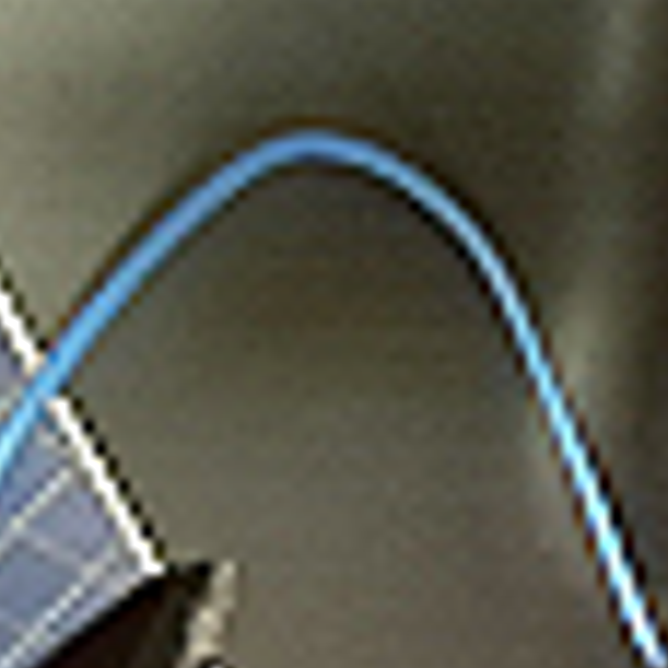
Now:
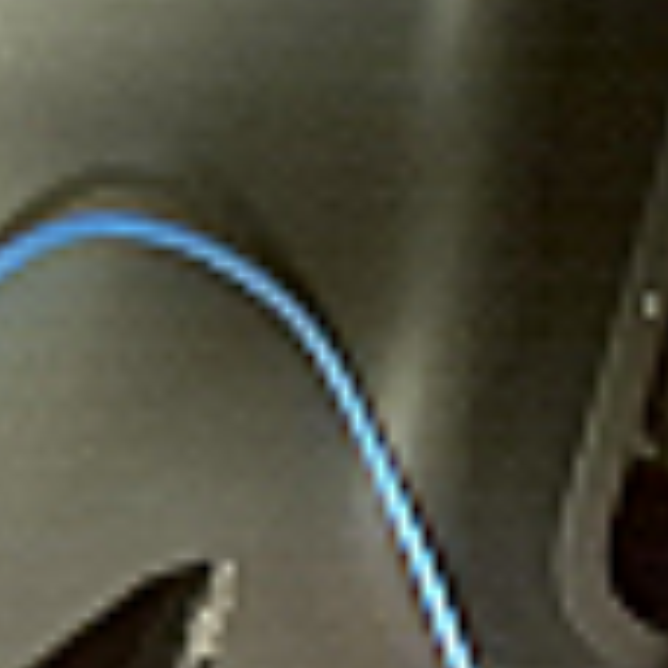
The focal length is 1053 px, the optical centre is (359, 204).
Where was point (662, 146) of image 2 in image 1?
out of view
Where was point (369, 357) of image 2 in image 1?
[544, 280]
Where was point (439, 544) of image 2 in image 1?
[603, 463]
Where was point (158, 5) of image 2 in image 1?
out of view
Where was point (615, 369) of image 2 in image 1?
out of view
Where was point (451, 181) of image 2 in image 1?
[630, 110]
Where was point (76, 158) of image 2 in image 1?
[275, 84]
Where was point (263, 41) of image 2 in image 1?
out of view
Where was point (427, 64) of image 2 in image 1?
out of view
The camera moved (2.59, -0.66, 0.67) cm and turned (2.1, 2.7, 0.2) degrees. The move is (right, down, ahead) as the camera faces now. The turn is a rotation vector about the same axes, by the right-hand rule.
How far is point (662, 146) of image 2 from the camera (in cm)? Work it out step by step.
Same point in image 1: out of view, so can't triangulate
Estimated depth ≈ 17.9 cm
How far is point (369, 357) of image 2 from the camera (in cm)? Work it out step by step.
Same point in image 1: (544, 280)
Lens distortion: small
Corrected for the turn = (544, 280) rotated by (-2.1, -2.7, -0.2) degrees = (494, 318)
Parallax in x = 494 - 369 = 125 px
Pixels from centre = 494 - 359 = 135 px
Depth = (focal length · move right - pixels from centre · move ahead) / parallax = (1053 · 2.59 - 135 · 0.67) / 125 = (2727.27 - 90.45) / 125 = 2636.82 / 125 = 21.1 cm
